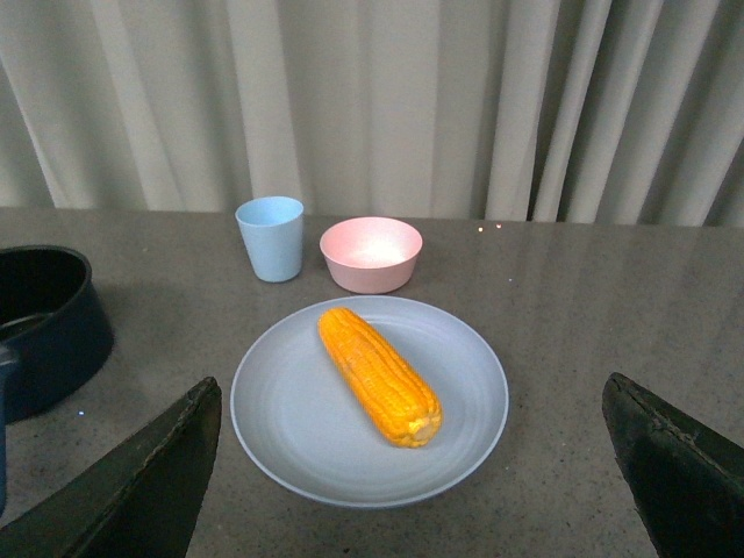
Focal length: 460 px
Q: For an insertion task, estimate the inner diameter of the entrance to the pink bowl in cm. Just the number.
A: 11.7
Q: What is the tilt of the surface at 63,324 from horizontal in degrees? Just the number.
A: 87
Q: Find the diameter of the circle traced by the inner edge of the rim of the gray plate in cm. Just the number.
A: 21.8
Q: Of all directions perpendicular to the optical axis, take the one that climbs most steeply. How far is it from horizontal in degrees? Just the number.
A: 57
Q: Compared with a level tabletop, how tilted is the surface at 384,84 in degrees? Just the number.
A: 87
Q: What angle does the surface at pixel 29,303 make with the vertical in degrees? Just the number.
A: 2
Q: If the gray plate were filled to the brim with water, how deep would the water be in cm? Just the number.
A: 2.4
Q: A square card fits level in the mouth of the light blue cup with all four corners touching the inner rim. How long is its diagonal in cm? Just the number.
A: 7.3
